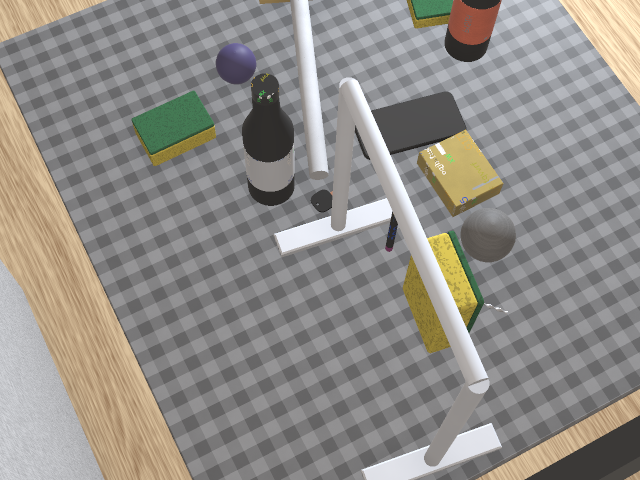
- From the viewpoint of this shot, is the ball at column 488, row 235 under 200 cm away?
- Yes
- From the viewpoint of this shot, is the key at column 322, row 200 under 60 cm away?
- No
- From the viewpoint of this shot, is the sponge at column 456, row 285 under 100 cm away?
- Yes
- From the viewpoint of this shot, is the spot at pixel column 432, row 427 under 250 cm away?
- Yes
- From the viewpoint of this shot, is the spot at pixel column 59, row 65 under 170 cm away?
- Yes
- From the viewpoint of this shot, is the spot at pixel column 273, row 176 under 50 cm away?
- No
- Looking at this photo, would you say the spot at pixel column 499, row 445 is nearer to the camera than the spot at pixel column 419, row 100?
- Yes
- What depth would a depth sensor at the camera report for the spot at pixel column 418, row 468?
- Depth: 108.2 cm.
